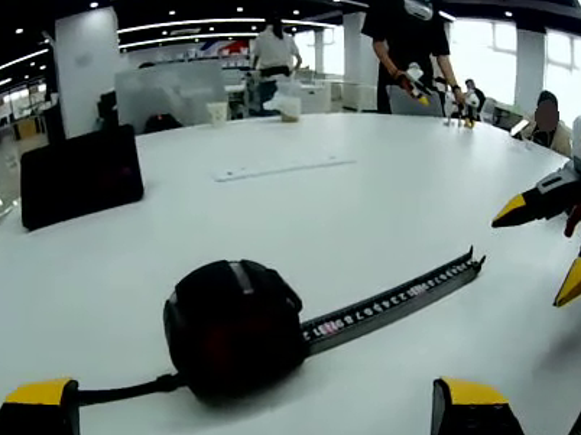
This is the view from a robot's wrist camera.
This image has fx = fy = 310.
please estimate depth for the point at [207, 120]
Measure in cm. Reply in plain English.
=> The point at [207, 120] has a depth from the camera of 114.5 cm.
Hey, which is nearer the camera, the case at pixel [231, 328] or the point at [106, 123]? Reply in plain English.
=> When the case at pixel [231, 328] and the point at [106, 123] are compared by distance to the camera, the closer is the case at pixel [231, 328].
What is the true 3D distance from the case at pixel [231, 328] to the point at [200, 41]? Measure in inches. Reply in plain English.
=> The actual distance between the case at pixel [231, 328] and the point at [200, 41] is close to 271.7 in.
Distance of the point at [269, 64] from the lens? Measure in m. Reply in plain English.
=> The point at [269, 64] appears at a camera distance of 2.765 m.
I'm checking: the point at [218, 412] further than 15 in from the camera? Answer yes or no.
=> no
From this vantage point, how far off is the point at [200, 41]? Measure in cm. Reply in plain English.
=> Seen from the camera, the point at [200, 41] lies at a depth of 556.0 cm.
